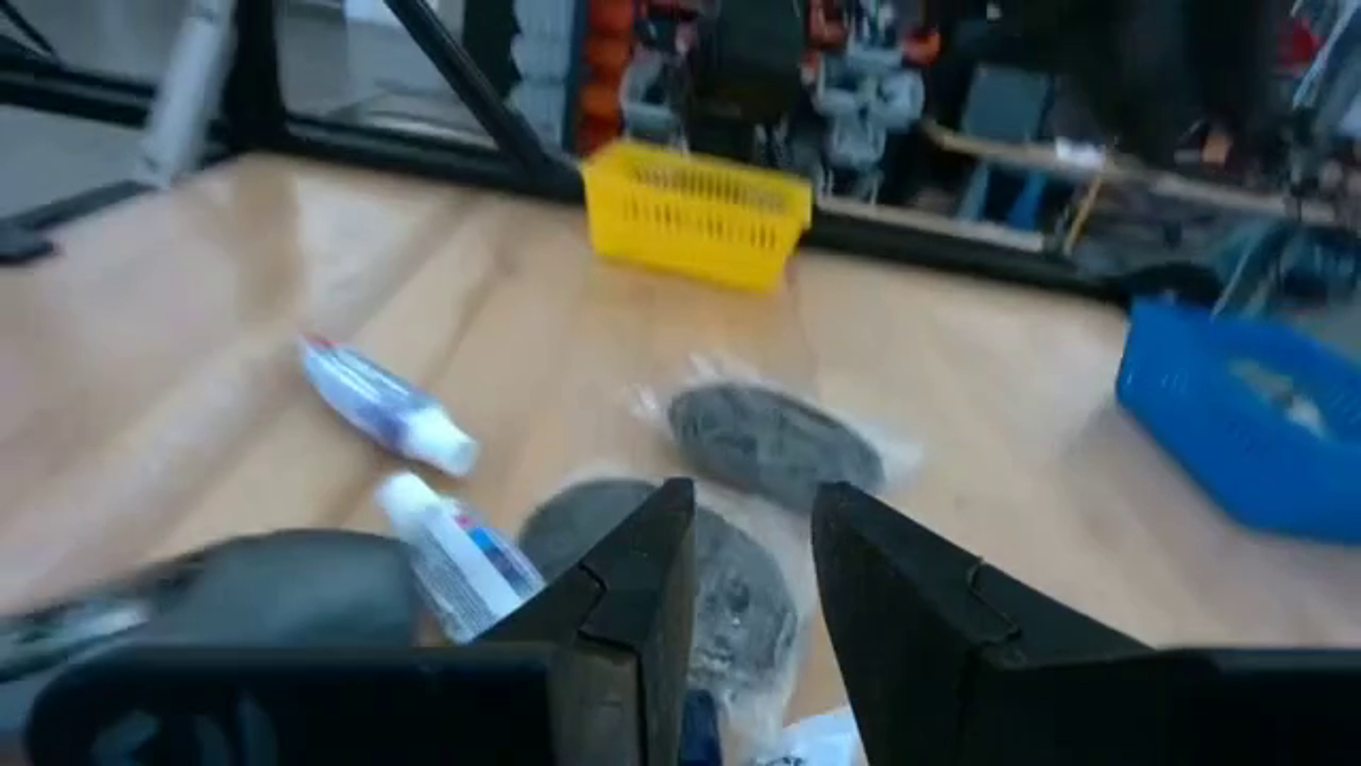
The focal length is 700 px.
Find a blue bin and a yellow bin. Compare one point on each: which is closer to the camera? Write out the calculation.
Blue bin: at (1279, 471), depth ≈ 30.9 cm
Yellow bin: at (702, 215), depth ≈ 44.2 cm
Compare the depths: 30.9 < 44.2
Closer: blue bin
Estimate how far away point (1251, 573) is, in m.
0.30
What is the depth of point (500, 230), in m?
0.49
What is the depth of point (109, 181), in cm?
43.9
